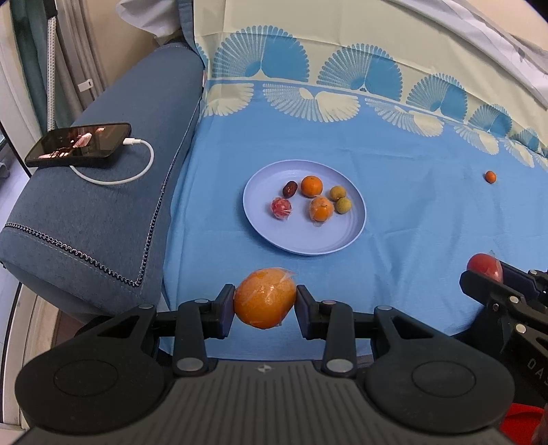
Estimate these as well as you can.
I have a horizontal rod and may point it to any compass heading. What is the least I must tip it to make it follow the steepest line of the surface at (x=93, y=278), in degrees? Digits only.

58

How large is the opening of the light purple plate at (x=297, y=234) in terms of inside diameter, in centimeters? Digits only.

18.7

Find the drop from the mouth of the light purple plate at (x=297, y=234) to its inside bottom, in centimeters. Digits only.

2.0

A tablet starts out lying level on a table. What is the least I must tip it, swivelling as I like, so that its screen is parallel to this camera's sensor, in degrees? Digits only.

36

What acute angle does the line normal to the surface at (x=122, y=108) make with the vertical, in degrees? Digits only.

16

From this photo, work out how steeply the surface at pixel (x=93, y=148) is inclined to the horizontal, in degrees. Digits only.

9

